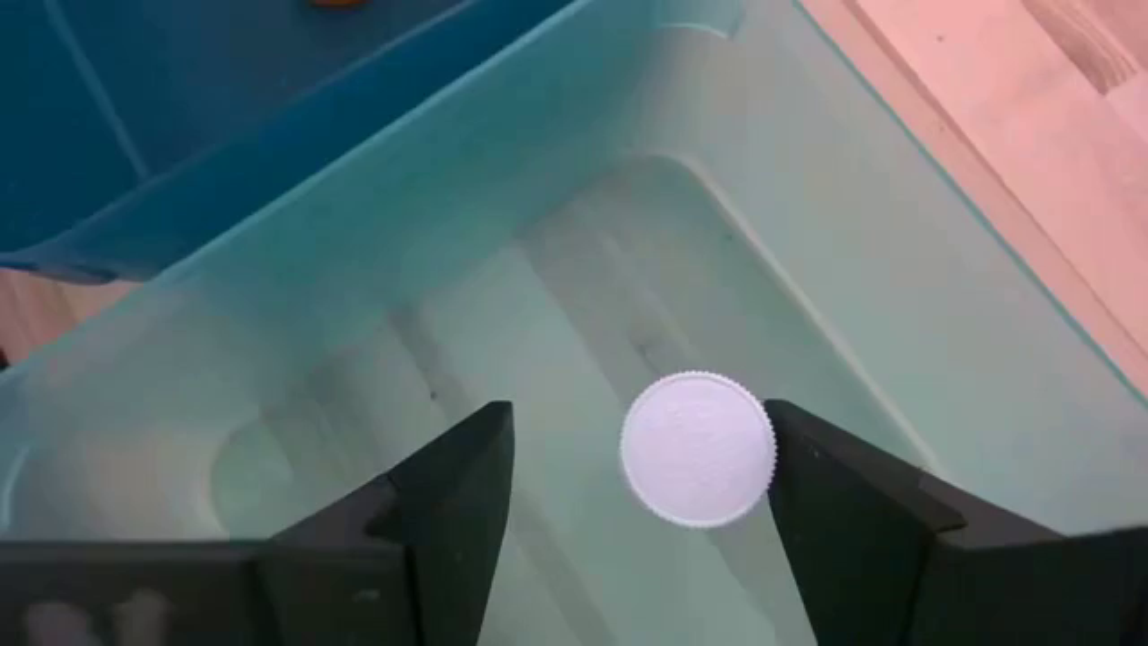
With the round white cap at (700,445) as the destination, does the mint green bin at (655,205) travel closer to the camera or farther from the camera?
Options: farther | closer
Answer:
closer
Estimate the width of the round white cap at (700,445): is it above 1 centimetre?
Options: Yes | No
Answer:
Yes
Moving the round white cap at (700,445) toward the mint green bin at (655,205): up or down, as seen in the picture?
Options: up | down
Answer:
up
